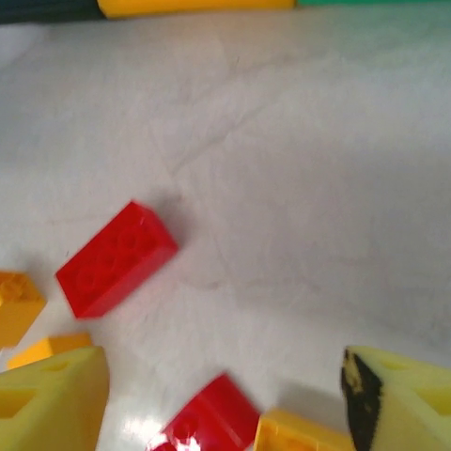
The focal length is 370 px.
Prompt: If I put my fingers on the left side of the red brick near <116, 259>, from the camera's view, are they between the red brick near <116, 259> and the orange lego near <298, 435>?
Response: no

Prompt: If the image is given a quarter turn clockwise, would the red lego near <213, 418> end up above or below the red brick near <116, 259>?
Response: below

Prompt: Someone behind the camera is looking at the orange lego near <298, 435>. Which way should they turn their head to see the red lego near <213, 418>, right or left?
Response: left

